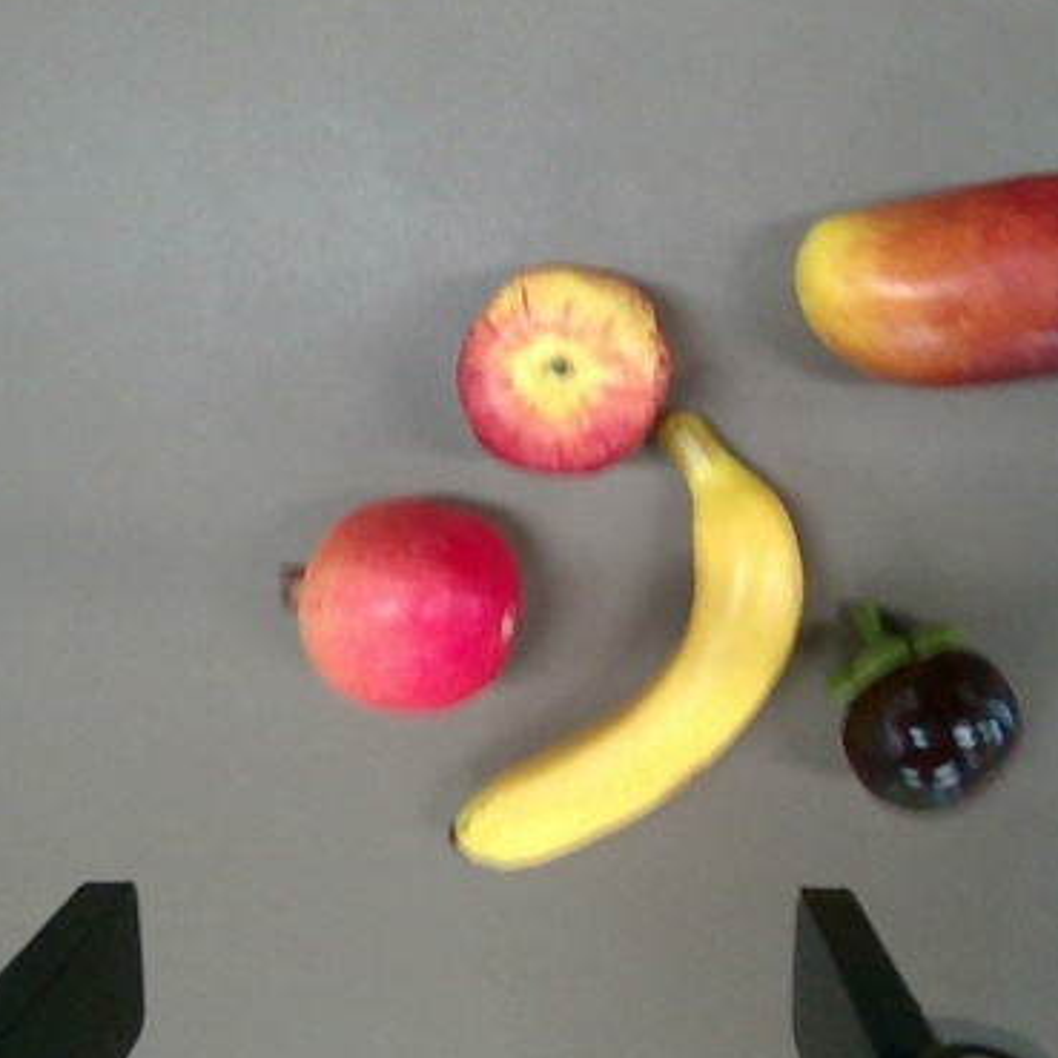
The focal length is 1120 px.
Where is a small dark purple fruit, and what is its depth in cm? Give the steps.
Location: (933, 715)
Edges: (834, 692), (1017, 741)
Apparent span = √((1017 − 834)² + (741 − 692)²) = 189 px
Actual span ≈ 6.2 cm
Depth = focal length × actual span ÷ apparent span = 1120 × 6.2 ÷ 189 = 36.7 cm
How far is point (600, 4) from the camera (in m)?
0.387
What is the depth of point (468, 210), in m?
0.409
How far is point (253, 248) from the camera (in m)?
0.424
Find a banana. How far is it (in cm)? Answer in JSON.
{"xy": [620, 766], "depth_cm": 40.6}
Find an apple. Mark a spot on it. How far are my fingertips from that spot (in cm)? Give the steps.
Where the fingertips would meet: at (467, 948), depth ≈ 16.4 cm
Apple: at (563, 365), depth ≈ 35.3 cm
Forward = object depth − fingertip depth = 35.3 − 16.4 = 18.9 cm
Right of the fingertips ≈ 1.9 cm
Down from the fingertips ≈ -11.4 cm
Distance = √(forward² + right² + down²) = √(18.9² + 1.9² + (-11.4)²) = 22.2 cm
